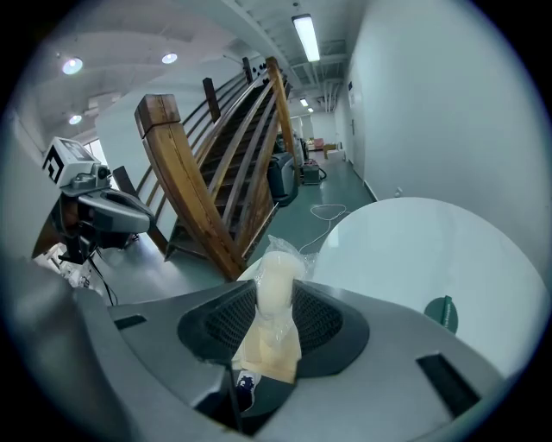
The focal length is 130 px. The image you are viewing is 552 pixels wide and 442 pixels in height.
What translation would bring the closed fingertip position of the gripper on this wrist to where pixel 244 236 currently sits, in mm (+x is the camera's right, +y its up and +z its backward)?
(-284, -114, -1084)

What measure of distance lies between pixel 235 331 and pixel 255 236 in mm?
1301

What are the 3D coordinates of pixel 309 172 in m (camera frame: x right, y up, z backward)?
(0.615, 0.861, -2.272)

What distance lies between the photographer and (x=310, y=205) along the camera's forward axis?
1.83 metres

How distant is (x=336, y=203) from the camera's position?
1718mm

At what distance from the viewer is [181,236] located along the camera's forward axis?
1.58 meters

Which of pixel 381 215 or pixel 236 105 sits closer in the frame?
pixel 381 215

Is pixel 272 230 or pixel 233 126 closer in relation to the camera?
pixel 272 230

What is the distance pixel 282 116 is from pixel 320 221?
178.6cm

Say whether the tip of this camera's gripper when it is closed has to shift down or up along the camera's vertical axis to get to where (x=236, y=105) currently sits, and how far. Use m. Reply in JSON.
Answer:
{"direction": "up", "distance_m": 0.967}

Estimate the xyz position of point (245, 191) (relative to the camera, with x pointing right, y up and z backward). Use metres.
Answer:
(-0.318, 0.293, -1.329)

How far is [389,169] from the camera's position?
997 millimetres

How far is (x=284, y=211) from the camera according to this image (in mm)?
1827

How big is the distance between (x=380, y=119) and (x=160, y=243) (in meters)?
3.07

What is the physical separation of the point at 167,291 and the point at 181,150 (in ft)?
4.64

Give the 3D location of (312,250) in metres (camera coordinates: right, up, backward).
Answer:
(0.338, -0.290, -1.149)

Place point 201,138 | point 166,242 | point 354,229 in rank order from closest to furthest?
point 354,229
point 166,242
point 201,138

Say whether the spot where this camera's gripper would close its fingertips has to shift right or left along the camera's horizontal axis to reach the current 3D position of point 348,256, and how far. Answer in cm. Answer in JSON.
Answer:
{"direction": "right", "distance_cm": 12.4}

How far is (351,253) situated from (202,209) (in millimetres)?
645

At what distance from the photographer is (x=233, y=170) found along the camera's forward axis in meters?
1.57

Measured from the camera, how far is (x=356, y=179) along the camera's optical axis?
229.6 centimetres

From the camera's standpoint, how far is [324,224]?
141.5 centimetres

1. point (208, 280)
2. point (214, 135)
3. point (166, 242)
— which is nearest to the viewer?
point (214, 135)

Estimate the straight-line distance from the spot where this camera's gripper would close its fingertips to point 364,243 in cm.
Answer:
18.9

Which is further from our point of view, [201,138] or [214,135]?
[201,138]

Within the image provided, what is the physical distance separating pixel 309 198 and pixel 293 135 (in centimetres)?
127.4

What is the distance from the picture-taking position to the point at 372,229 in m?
0.22
